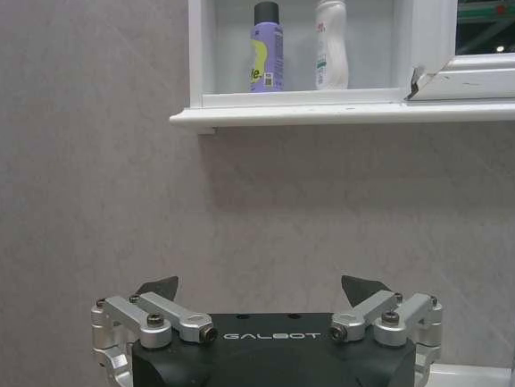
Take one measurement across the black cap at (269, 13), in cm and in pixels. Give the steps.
Real size ≈ 3.2 cm
Edges: (254, 13), (278, 13)
Size in the image = 278 - 254 = 24 px
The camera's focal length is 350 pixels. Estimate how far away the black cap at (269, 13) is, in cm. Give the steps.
Distance = focal length * real size / size in the image = 350 * 3.2 / 24 = 46.7 cm
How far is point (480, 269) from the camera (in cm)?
52.7
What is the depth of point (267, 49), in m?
0.460
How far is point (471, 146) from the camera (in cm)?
51.2
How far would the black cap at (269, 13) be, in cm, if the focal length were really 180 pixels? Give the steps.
Distance = focal length * real size / size in the image = 180 * 3.2 / 24 = 24.0 cm
